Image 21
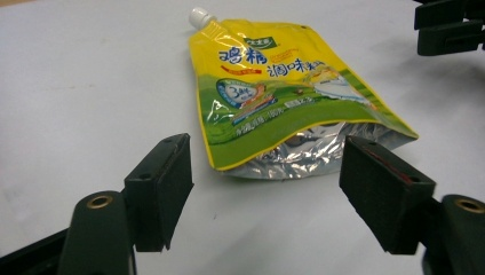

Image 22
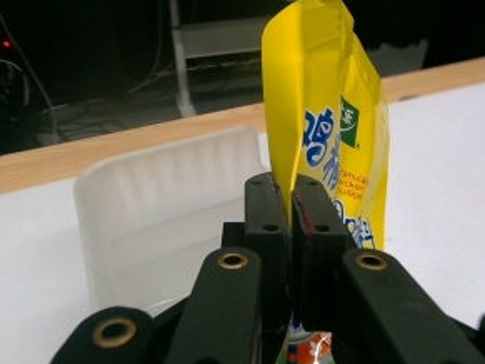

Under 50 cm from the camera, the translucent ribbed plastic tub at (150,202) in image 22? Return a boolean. true
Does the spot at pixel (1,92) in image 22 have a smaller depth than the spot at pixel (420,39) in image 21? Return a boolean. false
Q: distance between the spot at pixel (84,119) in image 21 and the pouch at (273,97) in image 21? 14.0 cm
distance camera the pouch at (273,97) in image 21 17.4 cm
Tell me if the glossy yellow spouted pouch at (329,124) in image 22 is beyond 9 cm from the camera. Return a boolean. true
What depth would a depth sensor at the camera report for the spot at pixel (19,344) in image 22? 23.3 cm
